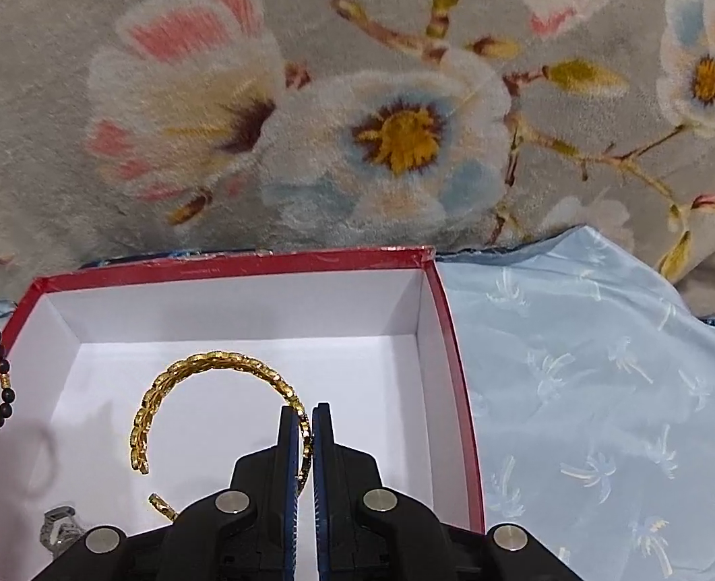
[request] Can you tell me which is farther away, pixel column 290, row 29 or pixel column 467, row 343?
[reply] Pixel column 467, row 343.
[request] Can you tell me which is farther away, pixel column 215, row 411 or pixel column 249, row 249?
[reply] Pixel column 249, row 249.
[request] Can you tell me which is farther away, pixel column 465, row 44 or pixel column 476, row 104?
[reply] Pixel column 476, row 104.
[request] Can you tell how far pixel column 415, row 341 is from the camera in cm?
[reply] About 33.4cm.
